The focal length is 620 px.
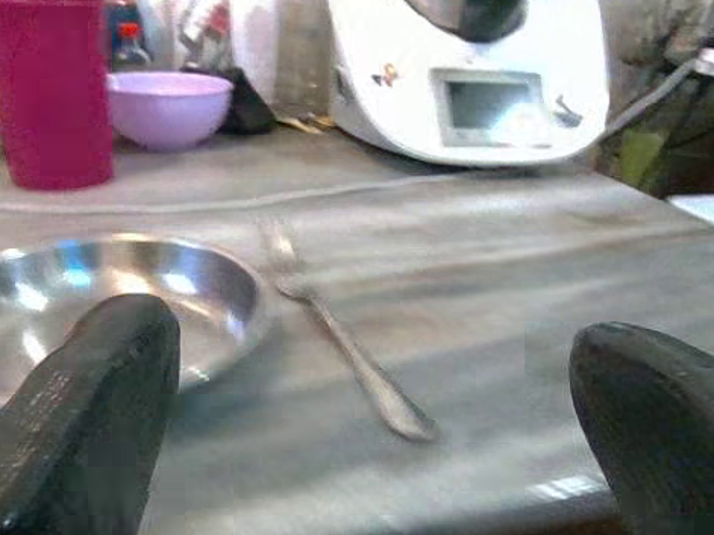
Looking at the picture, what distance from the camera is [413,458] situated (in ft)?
0.781

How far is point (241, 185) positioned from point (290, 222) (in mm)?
93

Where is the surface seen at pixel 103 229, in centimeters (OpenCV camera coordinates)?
(-17.1, -2.5, 41.1)

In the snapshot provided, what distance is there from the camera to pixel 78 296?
0.306 meters

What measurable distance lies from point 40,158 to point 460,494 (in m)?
0.398

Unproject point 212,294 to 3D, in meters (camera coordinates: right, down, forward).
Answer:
(-0.073, 0.014, 0.310)

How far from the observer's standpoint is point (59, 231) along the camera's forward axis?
40.3 centimetres

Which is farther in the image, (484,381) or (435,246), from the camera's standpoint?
(435,246)

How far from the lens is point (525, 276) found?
0.399 meters

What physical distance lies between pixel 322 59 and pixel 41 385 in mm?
717

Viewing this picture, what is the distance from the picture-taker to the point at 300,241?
41.8 centimetres

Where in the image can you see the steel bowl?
(75, 305)

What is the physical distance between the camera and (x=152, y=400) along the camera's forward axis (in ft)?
0.284

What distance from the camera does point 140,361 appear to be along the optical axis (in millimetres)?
81

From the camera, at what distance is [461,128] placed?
1.928 feet

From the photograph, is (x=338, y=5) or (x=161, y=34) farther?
(x=161, y=34)

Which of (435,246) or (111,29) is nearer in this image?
(435,246)

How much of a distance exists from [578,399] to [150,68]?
681 millimetres
